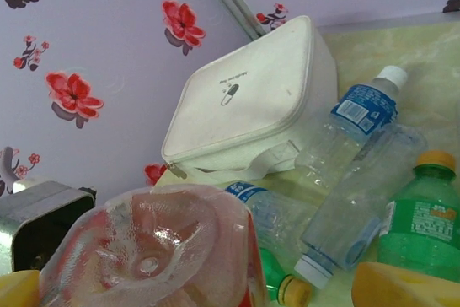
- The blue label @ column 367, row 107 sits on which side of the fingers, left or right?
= right
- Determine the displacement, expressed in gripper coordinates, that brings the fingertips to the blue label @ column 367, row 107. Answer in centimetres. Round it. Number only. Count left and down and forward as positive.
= -19, 3, 28
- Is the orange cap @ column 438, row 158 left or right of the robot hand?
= right
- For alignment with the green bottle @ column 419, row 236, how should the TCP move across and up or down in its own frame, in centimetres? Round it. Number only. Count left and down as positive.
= -17, 9
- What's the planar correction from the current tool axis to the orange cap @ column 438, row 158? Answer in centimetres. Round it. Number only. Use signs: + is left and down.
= -22, 5
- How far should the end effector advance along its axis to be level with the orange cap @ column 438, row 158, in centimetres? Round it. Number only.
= 19
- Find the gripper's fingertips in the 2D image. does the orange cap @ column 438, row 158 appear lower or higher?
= higher
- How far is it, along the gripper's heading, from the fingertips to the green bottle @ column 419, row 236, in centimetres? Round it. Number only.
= 13
